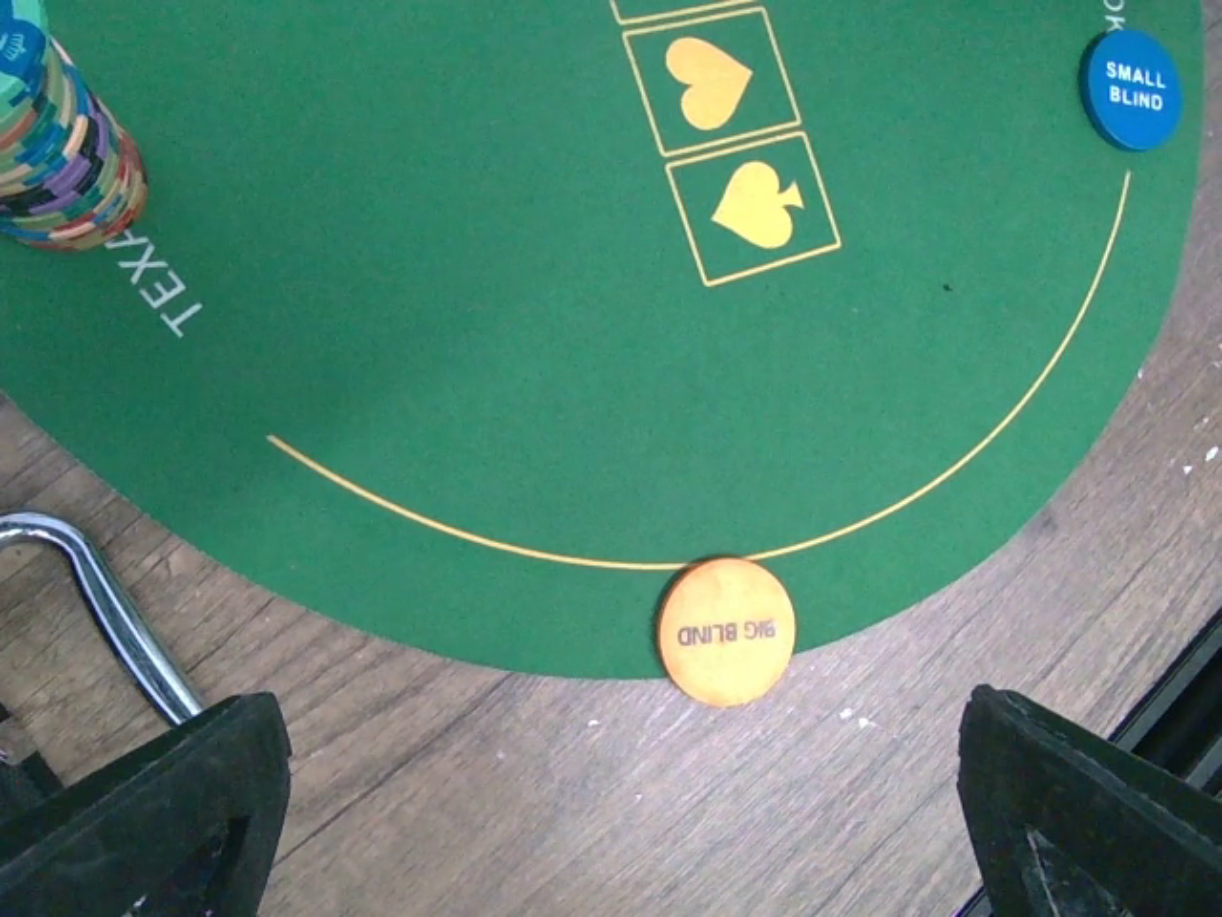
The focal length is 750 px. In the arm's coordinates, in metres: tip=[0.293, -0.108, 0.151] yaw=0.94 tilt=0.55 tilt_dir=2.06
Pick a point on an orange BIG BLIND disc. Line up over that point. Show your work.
Orange BIG BLIND disc: pixel (724, 633)
Spot straight below the gripper: (505, 601)
Error right in the image ≈ 0.072 m
Error up in the image ≈ -0.013 m
Image right, in the arm's axes = (cos(yaw), sin(yaw)) = (cos(0.94), sin(0.94)) = (0.590, 0.808)
Image up, in the arm's axes = (-sin(yaw), cos(yaw)) = (-0.808, 0.590)
Move = error right · image right + error up · image up = 0.072 · (0.590, 0.808) + (-0.013) · (-0.808, 0.590) = (0.053, 0.051) m
Target = tip + move = (0.293, -0.108) + (0.053, 0.051) = (0.346, -0.057) m
Distance to move = √(0.053² + 0.051²) = 0.074 m
Lined up before the move (within 0.02 m)? 0.074 ≥ 0.02, so no
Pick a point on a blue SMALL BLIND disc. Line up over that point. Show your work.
Blue SMALL BLIND disc: pixel (1131, 90)
Spot straight below the gripper: (505, 601)
Error right in the image ≈ 0.253 m
Error up in the image ≈ 0.197 m
Image right, in the arm's axes = (cos(yaw), sin(yaw)) = (cos(0.94), sin(0.94)) = (0.590, 0.808)
Image up, in the arm's axes = (-sin(yaw), cos(yaw)) = (-0.808, 0.590)
Move = error right · image right + error up · image up = 0.253 · (0.590, 0.808) + 0.197 · (-0.808, 0.590) = (-0.010, 0.321) m
Target = tip + move = (0.293, -0.108) + (-0.010, 0.321) = (0.283, 0.213) m
Distance to move = √((-0.010)² + 0.321²) = 0.321 m
Lined up before the move (within 0.02 m)? 0.321 ≥ 0.02, so no
